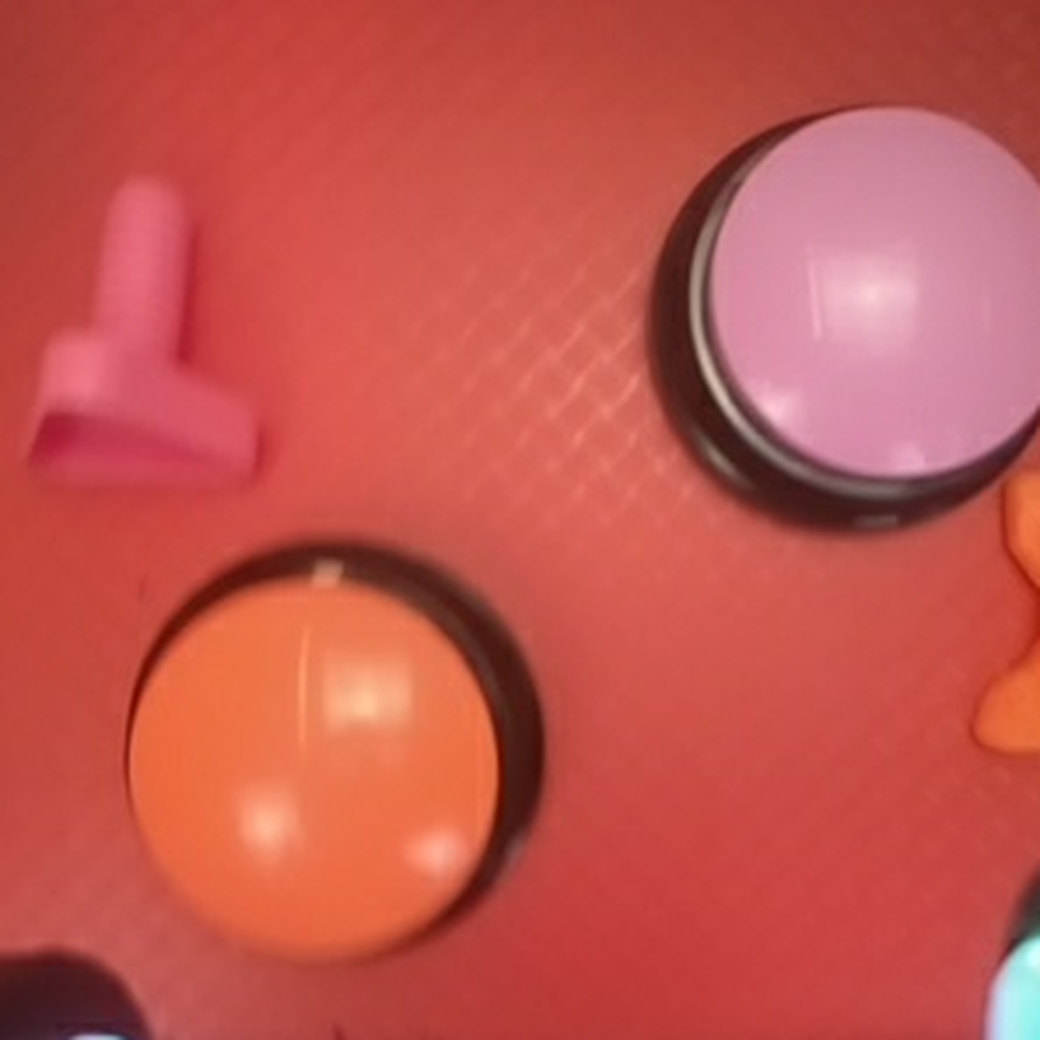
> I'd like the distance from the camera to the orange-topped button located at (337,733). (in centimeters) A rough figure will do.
The camera is 21 centimeters from the orange-topped button located at (337,733).
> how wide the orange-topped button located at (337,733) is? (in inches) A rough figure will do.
Approximately 3 inches.
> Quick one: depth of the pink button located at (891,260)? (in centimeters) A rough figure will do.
About 22 centimeters from the camera.
